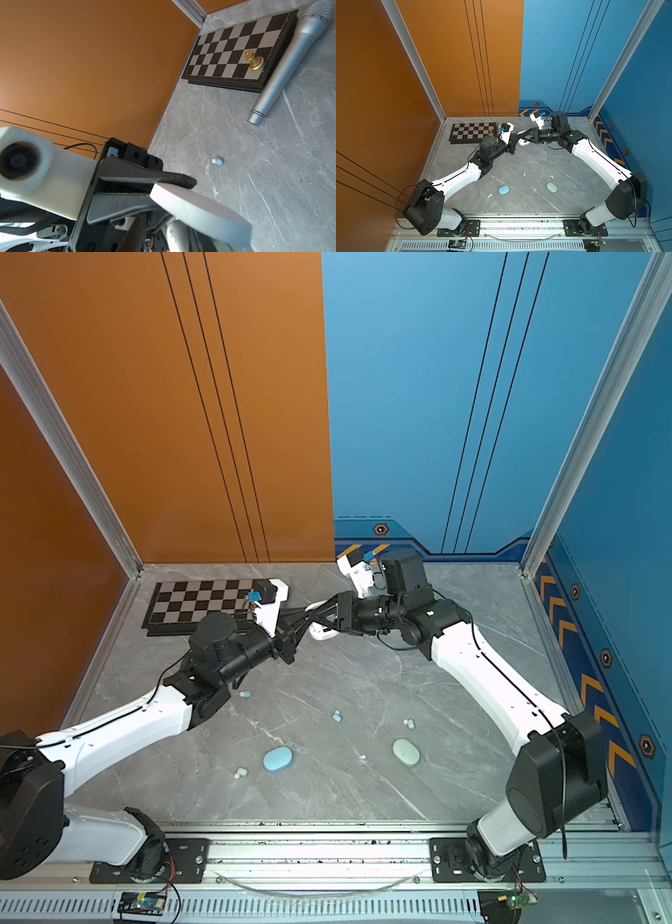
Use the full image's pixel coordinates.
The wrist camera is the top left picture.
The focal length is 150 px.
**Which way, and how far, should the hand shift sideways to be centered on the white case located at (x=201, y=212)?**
0.6 inches to the right

